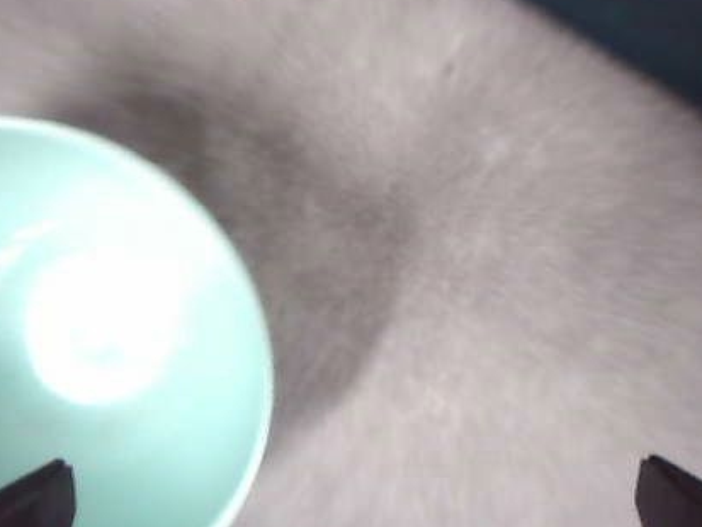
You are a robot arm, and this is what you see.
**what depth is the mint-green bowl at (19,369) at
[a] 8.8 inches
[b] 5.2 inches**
a

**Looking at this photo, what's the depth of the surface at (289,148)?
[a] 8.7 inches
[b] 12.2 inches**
a

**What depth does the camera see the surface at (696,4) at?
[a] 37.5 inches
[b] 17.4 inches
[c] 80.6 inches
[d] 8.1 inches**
d

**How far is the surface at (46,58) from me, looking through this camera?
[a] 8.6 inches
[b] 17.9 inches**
a

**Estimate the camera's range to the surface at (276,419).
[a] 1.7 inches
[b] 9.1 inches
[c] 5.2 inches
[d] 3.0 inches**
b

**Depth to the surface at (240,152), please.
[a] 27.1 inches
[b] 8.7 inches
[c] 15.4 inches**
b

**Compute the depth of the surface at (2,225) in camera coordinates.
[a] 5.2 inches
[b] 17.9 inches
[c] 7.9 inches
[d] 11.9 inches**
c

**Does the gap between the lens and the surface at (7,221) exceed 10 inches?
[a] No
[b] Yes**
a

